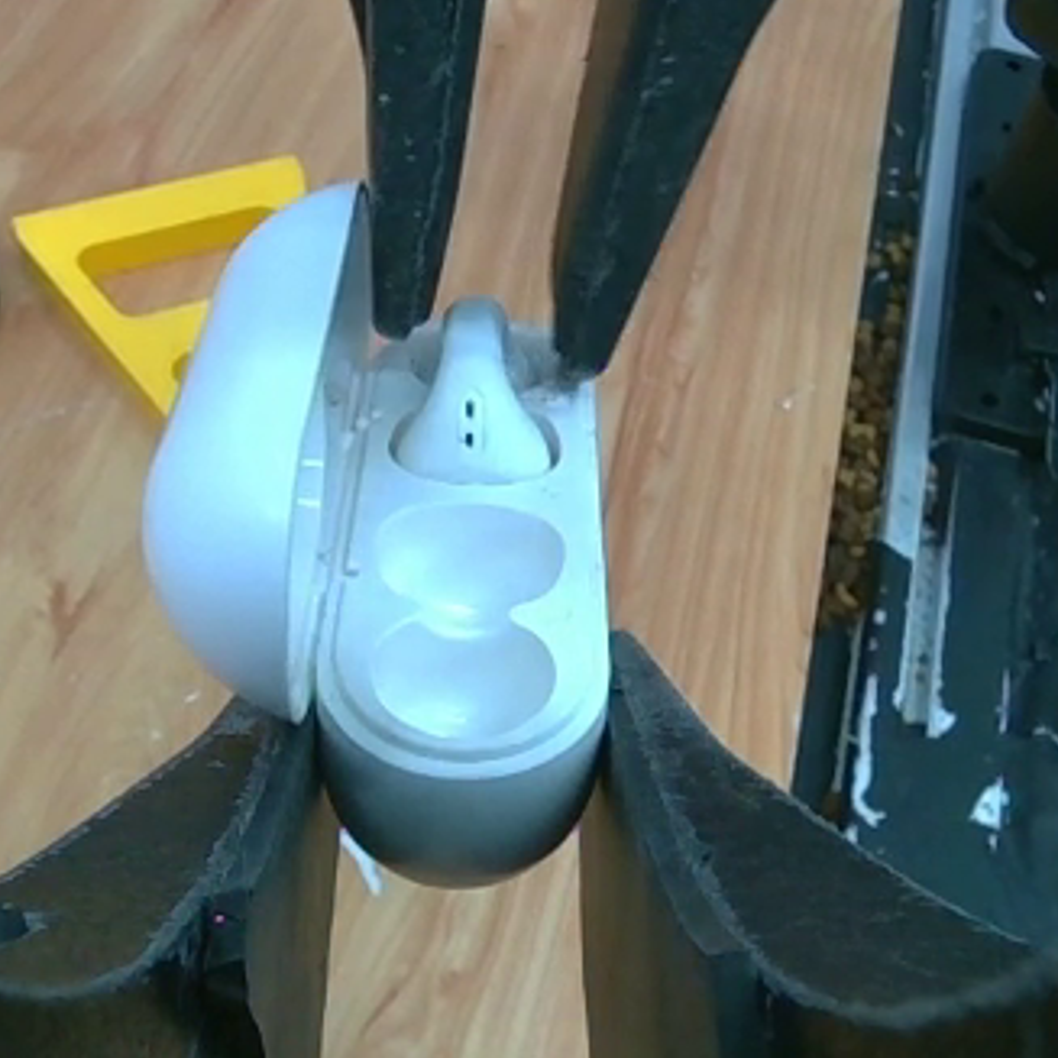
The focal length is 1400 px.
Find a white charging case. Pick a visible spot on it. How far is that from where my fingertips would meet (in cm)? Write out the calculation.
Where the fingertips would meet: at (465, 653), depth ≈ 14.9 cm
White charging case: at (380, 596), depth ≈ 11.7 cm
Ahead = object depth − fingertip depth = 11.7 − 14.9 = -3.2 cm
Right of the fingertips ≈ -0.7 cm
Down from the fingertips ≈ -0.8 cm
Straight-line distance = √(ahead² + right² + down²) = √((-3.2)² + (-0.7)² + (-0.8)²) = 3.4 cm
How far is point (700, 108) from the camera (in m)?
0.118
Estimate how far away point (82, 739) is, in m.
0.363
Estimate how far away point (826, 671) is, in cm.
39.9
